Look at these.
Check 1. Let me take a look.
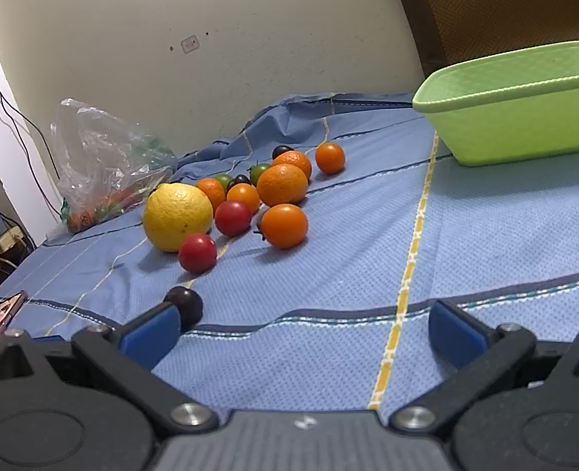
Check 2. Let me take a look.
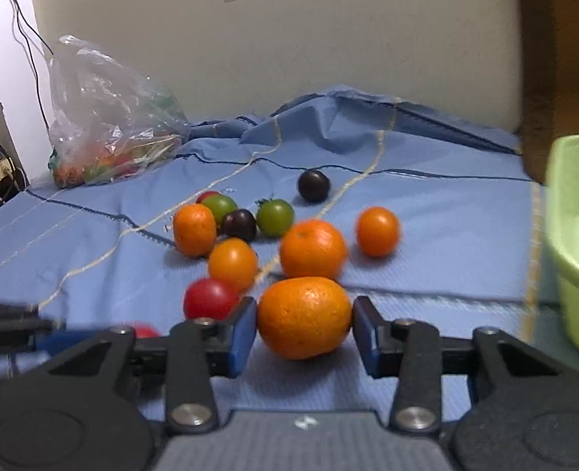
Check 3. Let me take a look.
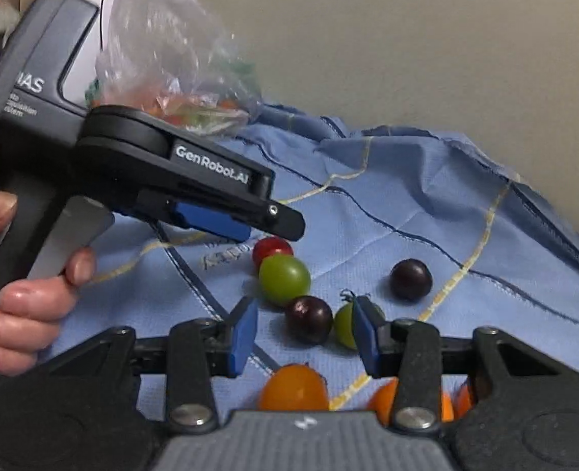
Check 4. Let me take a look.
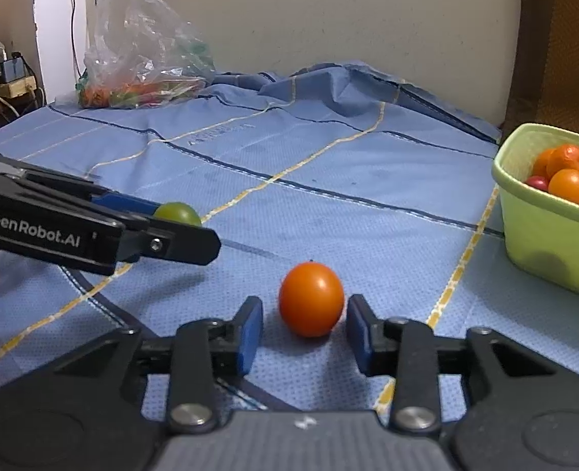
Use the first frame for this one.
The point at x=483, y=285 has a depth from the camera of 15.4 cm.
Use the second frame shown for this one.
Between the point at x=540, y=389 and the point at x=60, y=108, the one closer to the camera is the point at x=540, y=389.
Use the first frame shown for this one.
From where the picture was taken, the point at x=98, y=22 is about 60.5 cm away.
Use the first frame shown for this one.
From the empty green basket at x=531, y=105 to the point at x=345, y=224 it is 14.7 cm.
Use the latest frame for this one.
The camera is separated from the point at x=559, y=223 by 14.9 cm.
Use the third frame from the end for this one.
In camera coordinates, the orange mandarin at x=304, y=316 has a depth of 13.0 cm.
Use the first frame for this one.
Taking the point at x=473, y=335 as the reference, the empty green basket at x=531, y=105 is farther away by 9.1 cm.
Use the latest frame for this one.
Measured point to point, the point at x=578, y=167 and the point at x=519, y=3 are 27.9 cm apart.
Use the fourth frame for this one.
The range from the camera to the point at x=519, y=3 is 33.5 cm.
